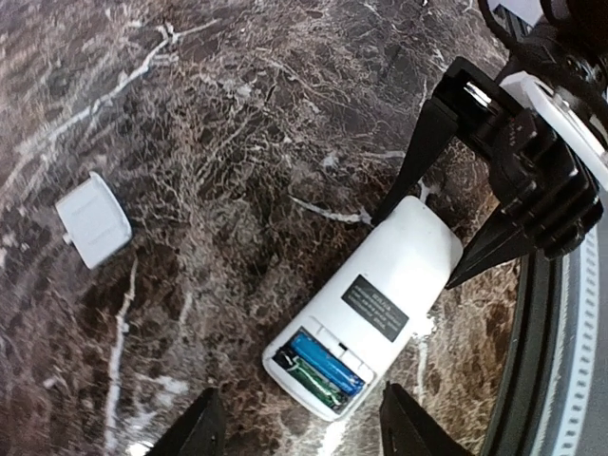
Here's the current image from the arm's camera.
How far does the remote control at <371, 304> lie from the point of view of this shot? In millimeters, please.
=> 160 mm
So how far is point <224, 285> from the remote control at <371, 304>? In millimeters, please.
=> 77 mm
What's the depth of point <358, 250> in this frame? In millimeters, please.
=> 172 mm
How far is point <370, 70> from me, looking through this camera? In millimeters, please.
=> 251 mm
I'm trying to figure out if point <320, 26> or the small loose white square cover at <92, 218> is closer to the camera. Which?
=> the small loose white square cover at <92, 218>
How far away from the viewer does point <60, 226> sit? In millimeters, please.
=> 159 mm
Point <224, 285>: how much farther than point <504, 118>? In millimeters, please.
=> 39 mm
